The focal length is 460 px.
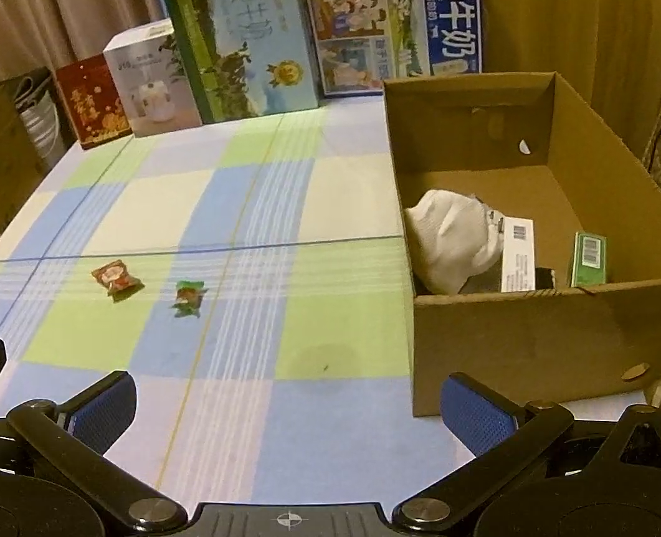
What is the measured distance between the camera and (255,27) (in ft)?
2.11

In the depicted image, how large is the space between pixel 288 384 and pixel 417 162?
1.061 ft

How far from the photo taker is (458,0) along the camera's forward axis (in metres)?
0.62

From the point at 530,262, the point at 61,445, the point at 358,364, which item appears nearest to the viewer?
the point at 61,445

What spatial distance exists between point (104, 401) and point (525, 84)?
52.9 centimetres

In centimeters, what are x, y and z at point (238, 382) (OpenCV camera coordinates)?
(-7.8, 9.8, 38.9)

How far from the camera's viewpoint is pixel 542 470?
0.237 ft

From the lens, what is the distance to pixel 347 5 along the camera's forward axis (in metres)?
0.65

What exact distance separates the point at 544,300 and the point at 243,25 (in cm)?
60.8

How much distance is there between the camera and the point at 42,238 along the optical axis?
1.958 ft

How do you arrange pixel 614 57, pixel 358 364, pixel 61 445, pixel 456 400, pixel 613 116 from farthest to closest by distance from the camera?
pixel 613 116, pixel 614 57, pixel 358 364, pixel 456 400, pixel 61 445

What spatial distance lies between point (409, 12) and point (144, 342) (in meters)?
0.61

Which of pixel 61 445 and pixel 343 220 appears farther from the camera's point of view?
pixel 343 220

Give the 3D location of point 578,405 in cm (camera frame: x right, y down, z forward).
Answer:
(19.8, 10.7, 32.2)

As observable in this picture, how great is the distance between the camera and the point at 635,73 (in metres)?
0.77

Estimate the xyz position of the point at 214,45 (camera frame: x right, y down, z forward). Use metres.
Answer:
(-0.177, -0.353, 0.661)

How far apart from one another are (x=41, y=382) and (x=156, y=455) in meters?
0.17

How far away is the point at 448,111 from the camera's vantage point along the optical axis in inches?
20.13

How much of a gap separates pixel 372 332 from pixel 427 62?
504mm

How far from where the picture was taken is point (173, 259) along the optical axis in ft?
1.71

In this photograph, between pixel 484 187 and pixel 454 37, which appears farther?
pixel 454 37

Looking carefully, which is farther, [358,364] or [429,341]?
[358,364]

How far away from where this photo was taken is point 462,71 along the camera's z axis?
2.313 feet
